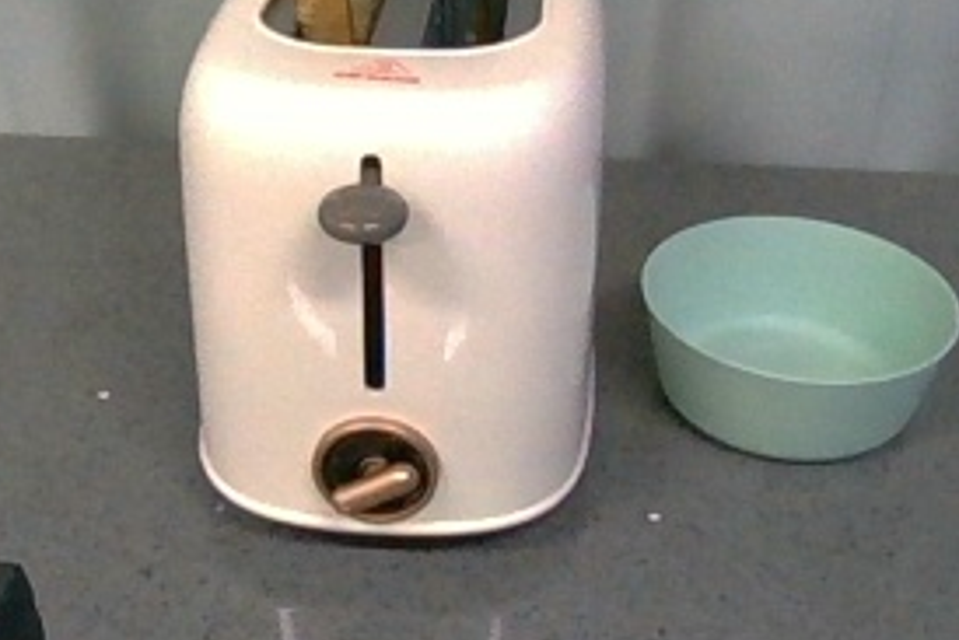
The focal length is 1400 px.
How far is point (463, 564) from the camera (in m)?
0.466
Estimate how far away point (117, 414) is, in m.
0.533
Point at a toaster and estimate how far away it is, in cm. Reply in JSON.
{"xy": [386, 190], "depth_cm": 37.6}
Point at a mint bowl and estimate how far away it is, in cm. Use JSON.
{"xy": [799, 330], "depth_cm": 58.3}
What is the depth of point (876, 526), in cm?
48.7
